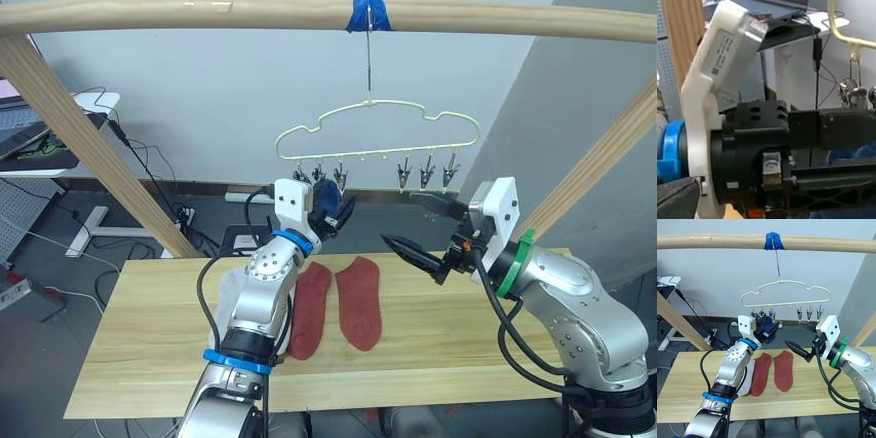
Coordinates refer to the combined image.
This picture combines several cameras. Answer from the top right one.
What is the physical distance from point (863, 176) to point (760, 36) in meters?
0.087

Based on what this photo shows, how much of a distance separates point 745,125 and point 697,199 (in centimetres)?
11.1

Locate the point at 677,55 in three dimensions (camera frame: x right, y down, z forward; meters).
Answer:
(-0.110, -0.066, 0.527)

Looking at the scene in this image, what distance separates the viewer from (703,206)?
0.699 ft

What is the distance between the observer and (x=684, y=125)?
22.5cm

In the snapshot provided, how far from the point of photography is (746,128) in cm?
21.1

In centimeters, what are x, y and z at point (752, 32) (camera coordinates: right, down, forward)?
(-0.6, -3.5, 19.5)

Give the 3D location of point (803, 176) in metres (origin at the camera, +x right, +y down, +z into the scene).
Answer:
(0.019, 0.035, 0.208)

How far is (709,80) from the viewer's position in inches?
7.89

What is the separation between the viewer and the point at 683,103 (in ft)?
0.682

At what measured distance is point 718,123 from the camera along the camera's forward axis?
8.38 inches

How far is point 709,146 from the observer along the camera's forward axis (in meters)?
0.209

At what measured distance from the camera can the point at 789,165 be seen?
0.684 ft

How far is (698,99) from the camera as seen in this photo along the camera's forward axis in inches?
8.02
